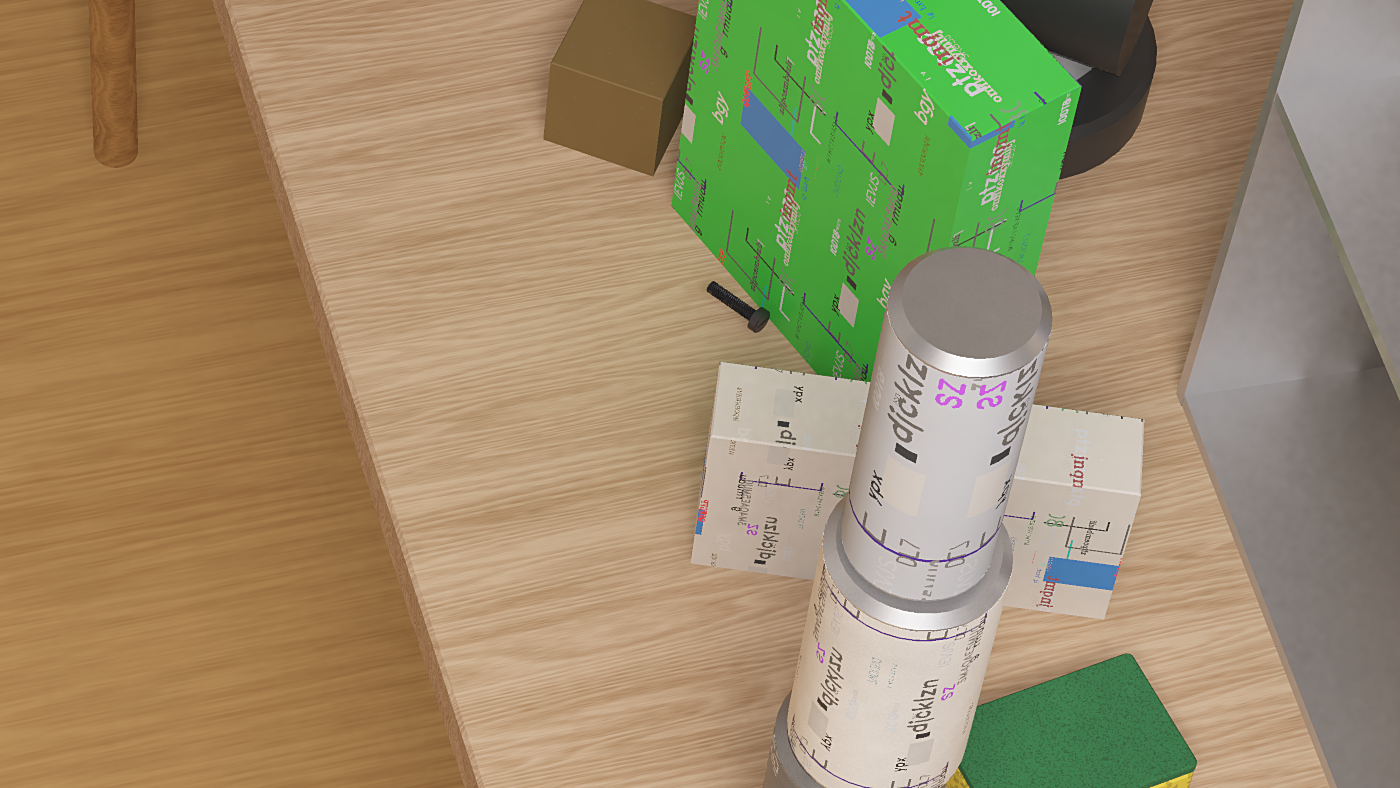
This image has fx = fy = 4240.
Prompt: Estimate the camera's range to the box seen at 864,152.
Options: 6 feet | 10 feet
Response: 6 feet

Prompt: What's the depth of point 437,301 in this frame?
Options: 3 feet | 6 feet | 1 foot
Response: 6 feet

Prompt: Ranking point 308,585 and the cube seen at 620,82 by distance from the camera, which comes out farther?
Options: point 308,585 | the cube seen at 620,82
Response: point 308,585

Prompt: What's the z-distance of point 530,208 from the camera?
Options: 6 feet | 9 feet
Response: 6 feet

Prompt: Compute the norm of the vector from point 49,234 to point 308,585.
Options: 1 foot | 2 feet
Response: 1 foot

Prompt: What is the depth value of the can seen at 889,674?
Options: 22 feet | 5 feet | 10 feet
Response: 5 feet

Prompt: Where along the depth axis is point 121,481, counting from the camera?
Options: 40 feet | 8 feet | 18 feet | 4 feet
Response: 8 feet

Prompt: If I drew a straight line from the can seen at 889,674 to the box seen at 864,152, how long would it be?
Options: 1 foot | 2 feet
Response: 1 foot

